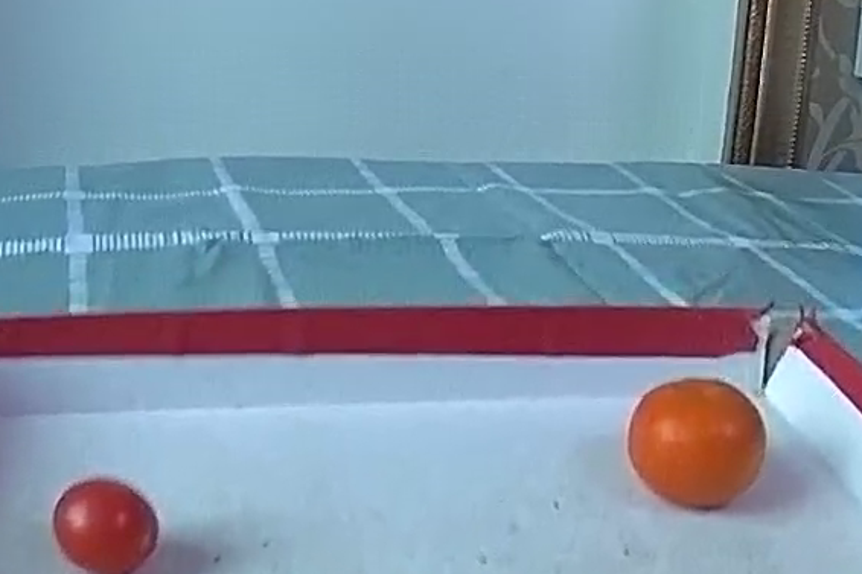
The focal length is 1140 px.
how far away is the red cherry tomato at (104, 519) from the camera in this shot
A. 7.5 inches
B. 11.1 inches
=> B. 11.1 inches
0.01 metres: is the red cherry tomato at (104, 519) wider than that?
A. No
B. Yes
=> B. Yes
